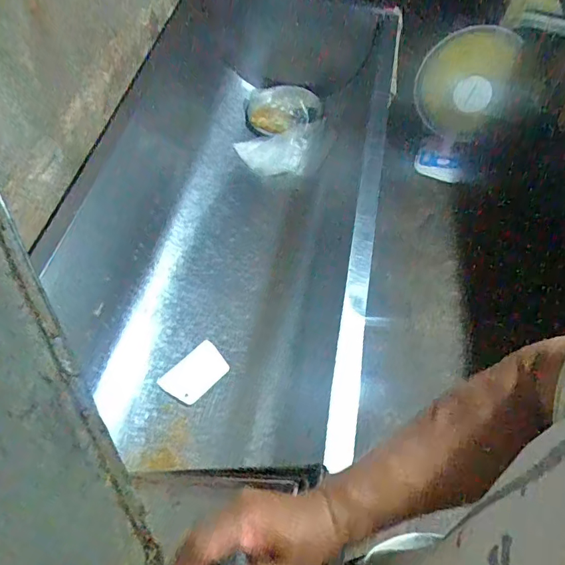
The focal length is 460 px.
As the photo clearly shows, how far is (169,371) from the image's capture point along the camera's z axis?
91.8 cm

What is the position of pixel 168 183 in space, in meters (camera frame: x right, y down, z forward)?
(-0.267, -0.232, 1.081)

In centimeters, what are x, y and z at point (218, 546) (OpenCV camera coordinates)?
(-4.8, 19.6, 34.3)

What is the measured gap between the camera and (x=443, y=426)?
393mm

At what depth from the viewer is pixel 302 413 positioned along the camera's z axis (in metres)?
0.84

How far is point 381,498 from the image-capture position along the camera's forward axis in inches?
14.85

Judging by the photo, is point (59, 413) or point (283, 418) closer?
point (59, 413)

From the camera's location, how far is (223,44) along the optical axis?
122.0cm

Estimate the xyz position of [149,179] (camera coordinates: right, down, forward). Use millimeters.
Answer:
(-300, -233, 1041)

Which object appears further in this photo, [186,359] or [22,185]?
[186,359]

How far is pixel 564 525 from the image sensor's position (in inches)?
8.63

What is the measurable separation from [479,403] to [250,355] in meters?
0.62

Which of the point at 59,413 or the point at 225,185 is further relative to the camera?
the point at 225,185

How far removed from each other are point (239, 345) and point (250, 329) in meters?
0.04

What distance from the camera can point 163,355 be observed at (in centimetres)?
92.8

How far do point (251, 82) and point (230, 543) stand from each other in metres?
1.26

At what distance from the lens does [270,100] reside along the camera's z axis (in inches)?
49.68

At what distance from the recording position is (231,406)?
2.940 ft

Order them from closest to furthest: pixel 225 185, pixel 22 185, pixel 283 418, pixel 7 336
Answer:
pixel 7 336 → pixel 22 185 → pixel 283 418 → pixel 225 185

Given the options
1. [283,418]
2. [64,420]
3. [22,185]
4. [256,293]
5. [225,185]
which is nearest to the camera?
[64,420]

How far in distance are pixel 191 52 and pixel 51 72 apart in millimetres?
471

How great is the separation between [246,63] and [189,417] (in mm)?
934

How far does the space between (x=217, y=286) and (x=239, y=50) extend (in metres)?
0.63
